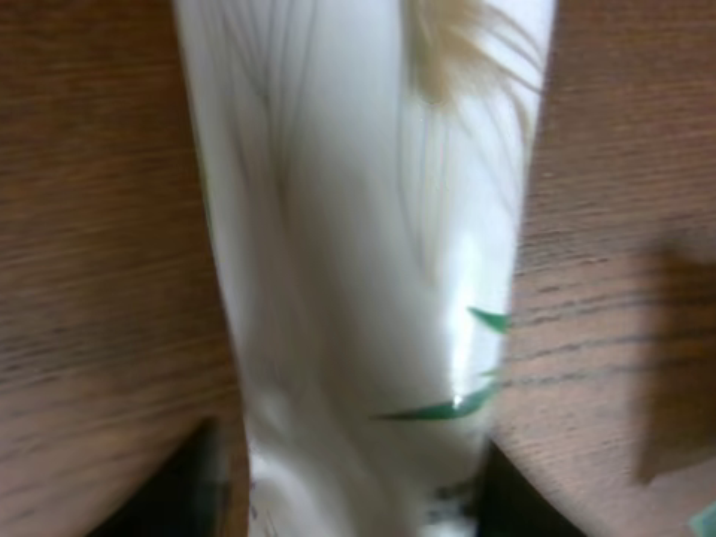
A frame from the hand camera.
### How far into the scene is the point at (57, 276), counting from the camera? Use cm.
9.6 cm

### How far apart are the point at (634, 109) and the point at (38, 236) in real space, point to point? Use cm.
14.1 cm

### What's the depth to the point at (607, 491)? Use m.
0.165 m

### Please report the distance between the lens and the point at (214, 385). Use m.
0.113 m

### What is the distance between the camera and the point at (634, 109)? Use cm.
12.5 cm

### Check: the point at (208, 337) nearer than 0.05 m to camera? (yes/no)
No

